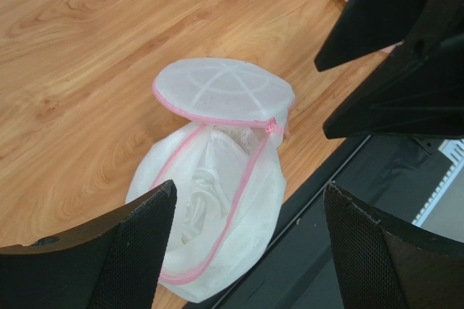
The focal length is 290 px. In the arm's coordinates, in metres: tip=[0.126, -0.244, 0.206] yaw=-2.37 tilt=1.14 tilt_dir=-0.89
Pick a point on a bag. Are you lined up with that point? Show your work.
Bag: pixel (216, 155)
Spot straight below the gripper: (221, 207)
Gap right in the image ≈ -0.008 m
Gap up in the image ≈ 0.052 m
Image right, in the arm's axes = (cos(yaw), sin(yaw)) = (cos(-2.37), sin(-2.37)) = (-0.717, -0.697)
Image up, in the arm's axes = (-sin(yaw), cos(yaw)) = (0.697, -0.717)
Move = gap right × image right + gap up × image up = -0.008 × (-0.717, -0.697) + 0.052 × (0.697, -0.717) = (0.042, -0.032) m
New position = tip + move = (0.126, -0.244) + (0.042, -0.032) = (0.168, -0.276) m
Distance to move = √(0.042² + (-0.032)²) = 0.053 m
Lined up (within 0.02 m)? 0.053 ≥ 0.02, so no
